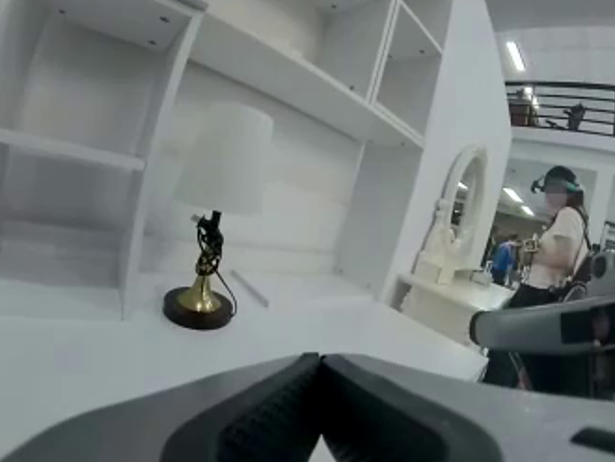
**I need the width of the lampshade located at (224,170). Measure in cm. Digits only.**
12.5

